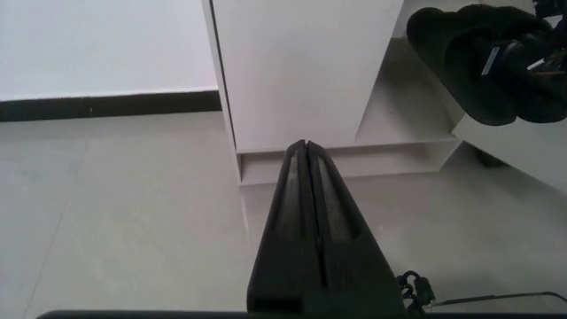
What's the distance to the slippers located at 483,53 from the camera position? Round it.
32 centimeters
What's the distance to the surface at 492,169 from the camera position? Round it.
68 centimeters
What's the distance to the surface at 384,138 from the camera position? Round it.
55 centimeters
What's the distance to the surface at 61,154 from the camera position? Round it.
65 centimeters
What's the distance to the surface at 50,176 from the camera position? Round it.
62 centimeters
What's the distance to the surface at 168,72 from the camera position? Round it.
64 centimeters
